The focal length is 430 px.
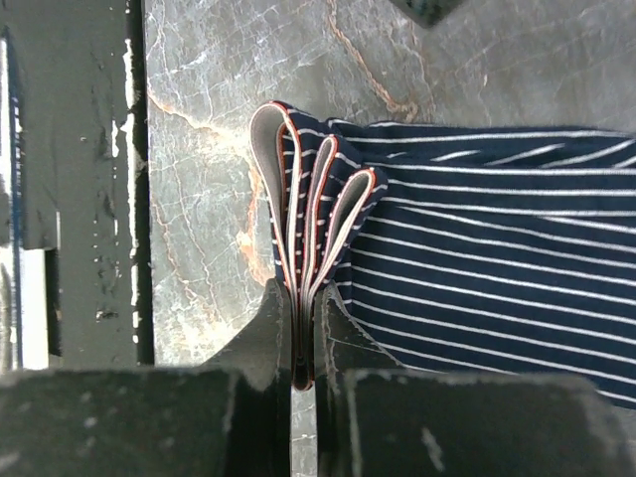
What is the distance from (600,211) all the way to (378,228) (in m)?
0.075

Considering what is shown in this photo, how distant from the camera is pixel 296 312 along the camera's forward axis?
0.114 m

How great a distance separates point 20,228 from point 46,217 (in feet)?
0.046

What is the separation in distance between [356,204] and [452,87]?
0.065 m

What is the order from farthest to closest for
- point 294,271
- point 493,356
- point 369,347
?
point 493,356, point 294,271, point 369,347

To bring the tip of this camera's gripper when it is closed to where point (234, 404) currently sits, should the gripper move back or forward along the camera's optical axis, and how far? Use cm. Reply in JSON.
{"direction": "back", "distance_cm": 11.3}

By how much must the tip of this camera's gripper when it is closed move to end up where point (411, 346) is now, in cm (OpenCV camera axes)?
(3.9, 2.3, 1.0)

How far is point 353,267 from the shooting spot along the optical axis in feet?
0.538

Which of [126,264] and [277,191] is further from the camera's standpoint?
[126,264]

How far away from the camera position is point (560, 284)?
150 mm

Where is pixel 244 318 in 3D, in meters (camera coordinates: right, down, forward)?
(-0.030, 0.033, 0.177)

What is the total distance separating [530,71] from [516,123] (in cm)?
2.0

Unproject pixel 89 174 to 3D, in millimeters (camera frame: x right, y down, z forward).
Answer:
(-102, -29, 189)

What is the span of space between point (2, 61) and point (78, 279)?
4.19 inches

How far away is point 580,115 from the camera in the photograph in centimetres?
15.4

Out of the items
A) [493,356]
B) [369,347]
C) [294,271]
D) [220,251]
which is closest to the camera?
[369,347]

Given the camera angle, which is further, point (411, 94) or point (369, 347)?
point (411, 94)

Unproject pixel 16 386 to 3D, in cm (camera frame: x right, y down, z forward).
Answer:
(-2.4, 1.2, 3.3)

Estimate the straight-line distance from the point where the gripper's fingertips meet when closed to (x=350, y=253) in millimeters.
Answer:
23

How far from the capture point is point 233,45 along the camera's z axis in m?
0.178

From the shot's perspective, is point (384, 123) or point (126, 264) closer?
point (384, 123)

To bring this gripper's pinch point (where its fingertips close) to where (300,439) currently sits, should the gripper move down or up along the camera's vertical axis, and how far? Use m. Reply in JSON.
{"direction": "down", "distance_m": 0.032}

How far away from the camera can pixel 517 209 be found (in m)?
0.152

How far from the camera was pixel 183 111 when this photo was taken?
18.2 cm

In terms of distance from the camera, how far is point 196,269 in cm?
18.1

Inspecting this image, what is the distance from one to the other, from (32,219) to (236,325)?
0.108 m

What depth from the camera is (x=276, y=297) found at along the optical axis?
12.3cm
